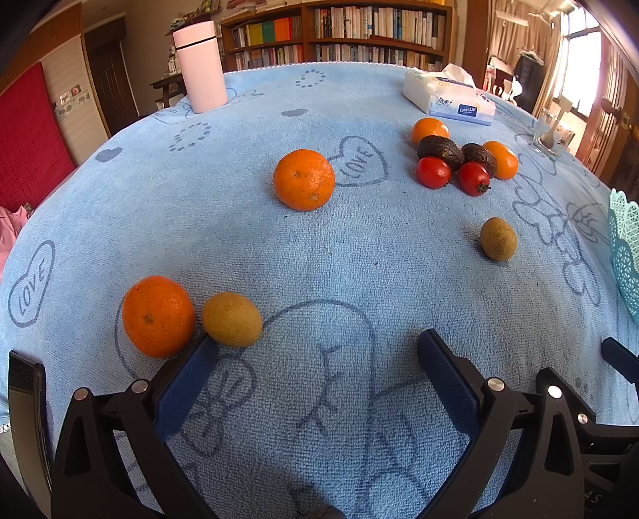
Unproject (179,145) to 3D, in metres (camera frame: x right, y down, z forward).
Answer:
(-0.148, -0.127, 0.213)

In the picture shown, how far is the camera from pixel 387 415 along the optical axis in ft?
0.284

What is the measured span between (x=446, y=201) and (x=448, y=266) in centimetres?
6.2

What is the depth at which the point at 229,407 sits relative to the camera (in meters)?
0.088

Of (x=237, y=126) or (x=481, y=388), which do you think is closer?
(x=481, y=388)

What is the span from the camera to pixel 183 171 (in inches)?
7.36

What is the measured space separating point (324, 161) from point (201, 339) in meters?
0.120

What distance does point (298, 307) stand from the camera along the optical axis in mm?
118

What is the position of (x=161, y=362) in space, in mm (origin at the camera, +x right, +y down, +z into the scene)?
(-78, 50, 98)

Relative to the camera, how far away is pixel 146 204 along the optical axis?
0.533 ft

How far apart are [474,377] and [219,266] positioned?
0.445ft

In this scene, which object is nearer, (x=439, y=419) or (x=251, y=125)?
(x=439, y=419)

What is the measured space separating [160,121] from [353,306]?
359 mm

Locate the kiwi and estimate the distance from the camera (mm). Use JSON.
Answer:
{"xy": [232, 318], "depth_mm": 96}

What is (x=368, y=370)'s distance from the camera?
0.099 meters

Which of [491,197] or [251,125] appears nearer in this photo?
[491,197]

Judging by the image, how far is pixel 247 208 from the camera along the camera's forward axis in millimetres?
160

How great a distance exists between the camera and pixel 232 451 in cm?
7.6
